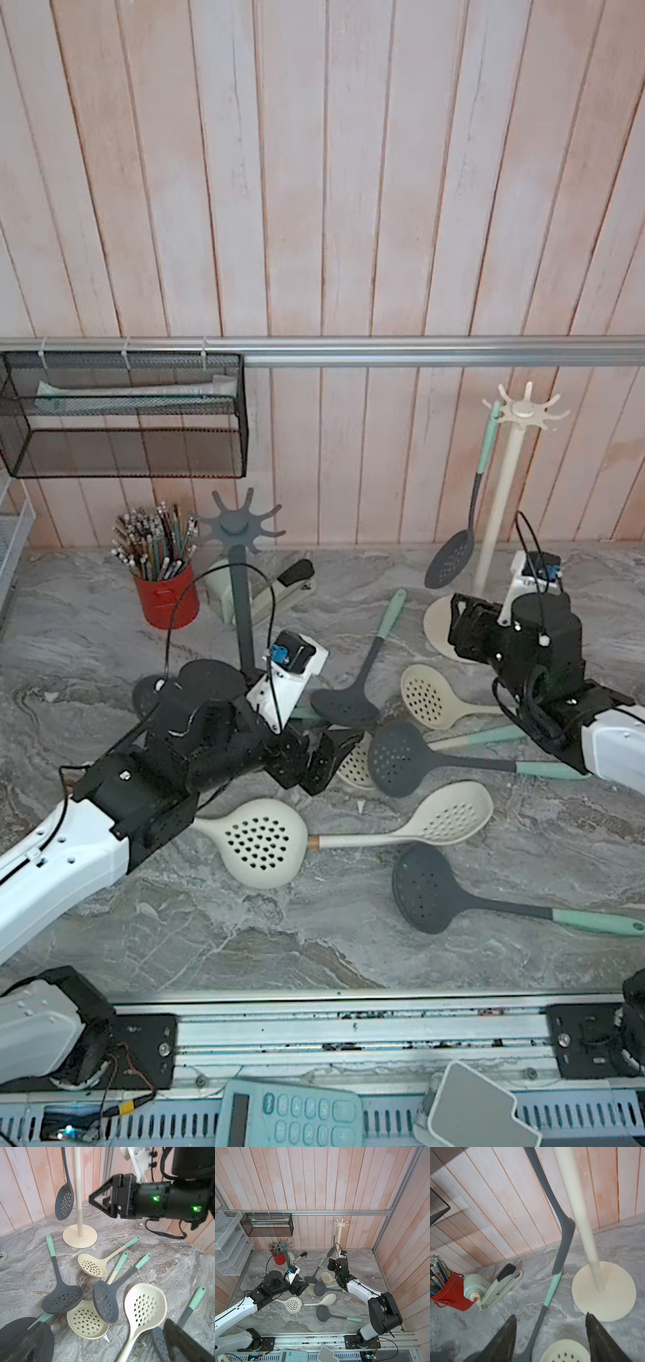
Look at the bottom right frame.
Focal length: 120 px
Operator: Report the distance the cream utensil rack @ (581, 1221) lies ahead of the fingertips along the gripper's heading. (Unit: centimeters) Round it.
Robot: 9 centimeters
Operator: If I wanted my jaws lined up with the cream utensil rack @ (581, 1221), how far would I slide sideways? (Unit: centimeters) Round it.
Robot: right: 3 centimeters
